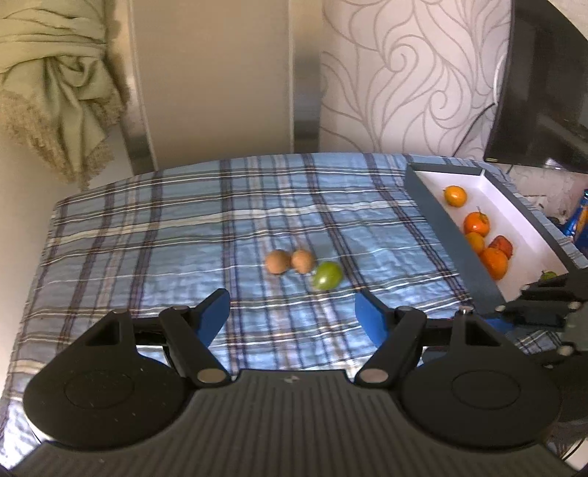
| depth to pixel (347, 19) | 0.414 metres |
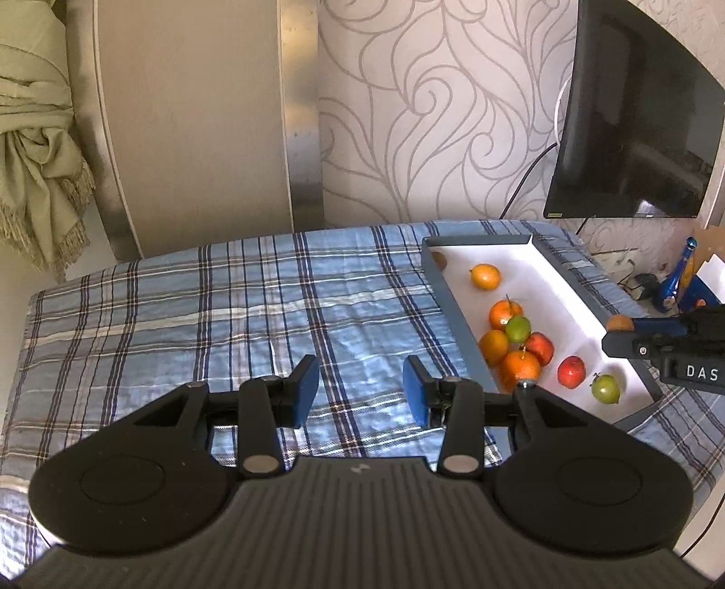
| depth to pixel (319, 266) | 0.421 metres |
